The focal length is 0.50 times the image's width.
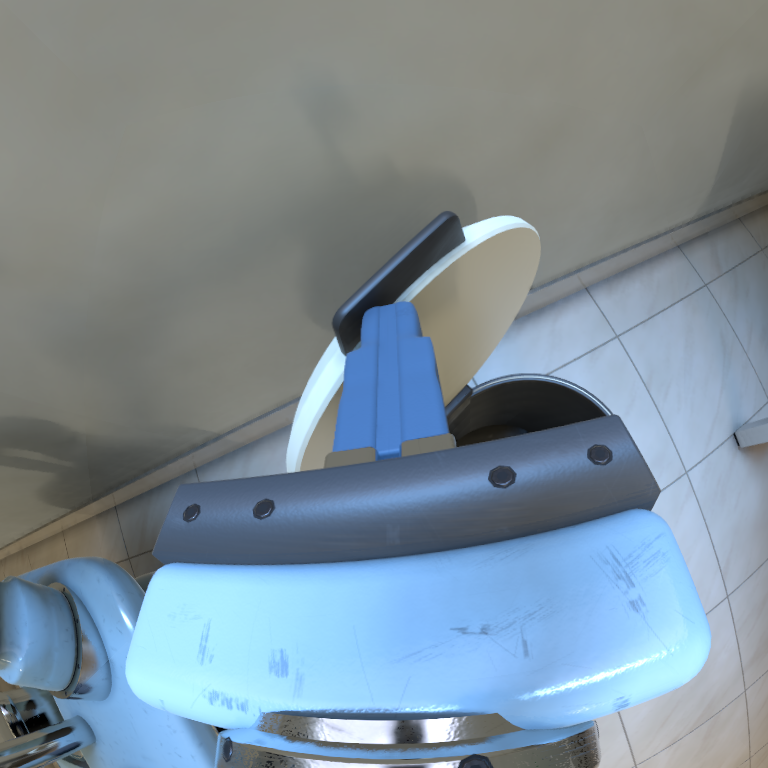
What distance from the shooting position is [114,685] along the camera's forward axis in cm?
27.4

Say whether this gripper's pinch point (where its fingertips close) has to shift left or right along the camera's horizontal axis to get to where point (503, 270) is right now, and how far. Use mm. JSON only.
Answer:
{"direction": "right", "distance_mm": 69}

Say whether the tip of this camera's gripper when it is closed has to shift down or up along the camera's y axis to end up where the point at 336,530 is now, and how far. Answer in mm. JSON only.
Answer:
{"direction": "down", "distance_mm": 44}

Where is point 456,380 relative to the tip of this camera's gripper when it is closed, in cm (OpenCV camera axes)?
(6.0, 1.7, 18.3)

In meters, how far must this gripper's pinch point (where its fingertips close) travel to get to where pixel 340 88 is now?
0.20

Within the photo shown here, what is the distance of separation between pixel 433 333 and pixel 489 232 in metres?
0.06

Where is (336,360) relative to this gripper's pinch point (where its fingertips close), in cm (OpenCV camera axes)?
(-2.5, 1.0, 1.2)

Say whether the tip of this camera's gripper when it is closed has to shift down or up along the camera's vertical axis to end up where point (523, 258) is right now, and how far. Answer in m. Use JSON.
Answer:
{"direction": "up", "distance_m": 0.064}

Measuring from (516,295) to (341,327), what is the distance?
0.20m

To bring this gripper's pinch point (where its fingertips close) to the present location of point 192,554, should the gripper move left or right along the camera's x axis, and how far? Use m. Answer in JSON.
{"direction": "left", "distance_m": 0.041}

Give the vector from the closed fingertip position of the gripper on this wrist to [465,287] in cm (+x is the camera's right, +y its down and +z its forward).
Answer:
(3.8, -3.1, 4.3)

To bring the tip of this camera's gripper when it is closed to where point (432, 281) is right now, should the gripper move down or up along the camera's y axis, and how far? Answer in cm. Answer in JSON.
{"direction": "up", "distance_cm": 2.5}

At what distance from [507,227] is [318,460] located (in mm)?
165

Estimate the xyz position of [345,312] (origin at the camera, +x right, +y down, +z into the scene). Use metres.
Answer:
(-0.014, -0.026, 0.138)

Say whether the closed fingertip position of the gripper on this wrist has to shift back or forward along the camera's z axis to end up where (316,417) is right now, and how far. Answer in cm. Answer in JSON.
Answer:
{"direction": "forward", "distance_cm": 2.2}

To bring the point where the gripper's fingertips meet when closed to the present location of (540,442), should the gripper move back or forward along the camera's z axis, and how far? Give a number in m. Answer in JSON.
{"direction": "back", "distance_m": 0.089}

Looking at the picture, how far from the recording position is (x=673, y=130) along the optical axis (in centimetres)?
33.4

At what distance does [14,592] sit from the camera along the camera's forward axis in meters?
0.23

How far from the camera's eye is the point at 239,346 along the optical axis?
466 mm

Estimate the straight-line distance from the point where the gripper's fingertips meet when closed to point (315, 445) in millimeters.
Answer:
78
